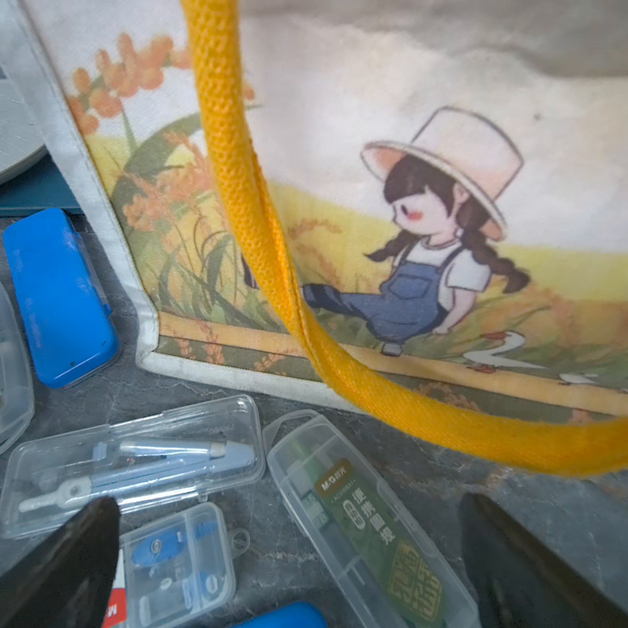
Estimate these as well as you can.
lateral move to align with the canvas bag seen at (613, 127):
right by 8.1 centimeters
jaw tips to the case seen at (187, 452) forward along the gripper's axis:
7.7 centimeters
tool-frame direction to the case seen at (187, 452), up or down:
down
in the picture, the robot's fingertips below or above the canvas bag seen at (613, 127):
below
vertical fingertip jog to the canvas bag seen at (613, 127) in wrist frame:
up by 8.7 centimeters
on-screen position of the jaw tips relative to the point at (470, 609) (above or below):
above
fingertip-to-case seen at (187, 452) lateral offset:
left by 5.7 centimeters
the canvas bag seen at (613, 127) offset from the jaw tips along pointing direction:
3.7 centimeters
